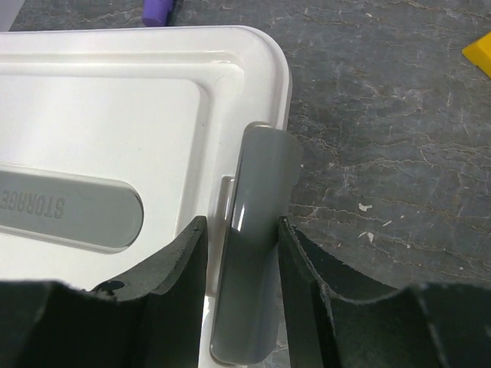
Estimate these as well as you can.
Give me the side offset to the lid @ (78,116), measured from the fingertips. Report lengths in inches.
Around 3.8 inches left.
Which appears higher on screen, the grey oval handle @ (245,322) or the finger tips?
In the camera image, the finger tips appear higher than the grey oval handle @ (245,322).
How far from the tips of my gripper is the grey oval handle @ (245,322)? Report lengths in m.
Around 0.042 meters, I'd say.
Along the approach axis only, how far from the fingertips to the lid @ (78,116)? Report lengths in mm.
About 70 millimeters, forward only.
